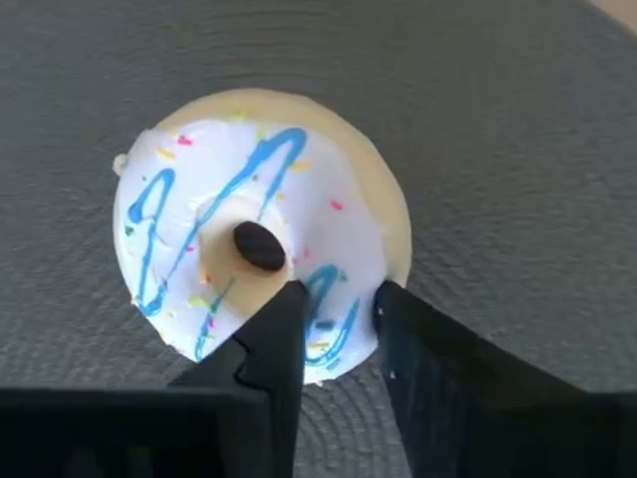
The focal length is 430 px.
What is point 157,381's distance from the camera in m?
0.14

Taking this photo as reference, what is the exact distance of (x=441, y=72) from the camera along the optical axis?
0.447 feet

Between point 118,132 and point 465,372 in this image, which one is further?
point 118,132

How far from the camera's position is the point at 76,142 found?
0.451 feet

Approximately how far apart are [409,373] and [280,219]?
4.4 centimetres

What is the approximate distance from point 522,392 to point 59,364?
0.14 metres

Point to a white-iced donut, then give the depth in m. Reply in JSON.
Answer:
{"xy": [254, 252], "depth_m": 0.122}

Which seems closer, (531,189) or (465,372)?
(465,372)

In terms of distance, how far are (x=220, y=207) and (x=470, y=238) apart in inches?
3.16

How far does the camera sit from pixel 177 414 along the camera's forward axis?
34mm

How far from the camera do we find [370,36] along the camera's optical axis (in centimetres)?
13.6

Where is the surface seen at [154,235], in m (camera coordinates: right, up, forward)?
(-0.042, 0.001, 0.106)

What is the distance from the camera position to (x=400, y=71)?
13.6cm

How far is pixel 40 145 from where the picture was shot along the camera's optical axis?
0.451 ft

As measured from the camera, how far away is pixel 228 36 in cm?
13.6

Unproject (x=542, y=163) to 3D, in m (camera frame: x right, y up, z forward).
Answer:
(0.070, 0.024, 0.137)

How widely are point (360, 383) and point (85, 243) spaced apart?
102mm
